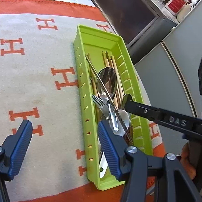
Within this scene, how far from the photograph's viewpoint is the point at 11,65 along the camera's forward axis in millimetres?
200

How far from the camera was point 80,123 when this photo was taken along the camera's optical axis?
23.5 centimetres

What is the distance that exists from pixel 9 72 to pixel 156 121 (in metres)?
0.234

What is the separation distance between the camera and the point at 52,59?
9.76 inches

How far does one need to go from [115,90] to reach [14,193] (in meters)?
0.248

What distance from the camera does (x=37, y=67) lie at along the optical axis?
0.743 feet

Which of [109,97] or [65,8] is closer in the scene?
[109,97]

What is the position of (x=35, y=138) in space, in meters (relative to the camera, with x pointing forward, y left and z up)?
(0.186, 0.094, -0.059)

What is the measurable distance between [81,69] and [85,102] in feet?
0.199

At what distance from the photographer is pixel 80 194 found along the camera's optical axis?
0.191 metres

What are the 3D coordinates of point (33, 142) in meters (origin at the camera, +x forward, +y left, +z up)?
(0.183, 0.095, -0.064)

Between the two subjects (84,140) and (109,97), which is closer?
(84,140)

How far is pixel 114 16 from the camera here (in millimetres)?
778

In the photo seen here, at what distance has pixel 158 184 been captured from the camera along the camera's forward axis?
76mm

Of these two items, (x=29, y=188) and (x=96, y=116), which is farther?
(x=96, y=116)

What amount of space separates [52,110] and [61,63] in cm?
9.8

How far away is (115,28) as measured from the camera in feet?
2.618

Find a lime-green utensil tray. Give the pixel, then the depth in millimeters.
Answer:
[80,77], 247 millimeters
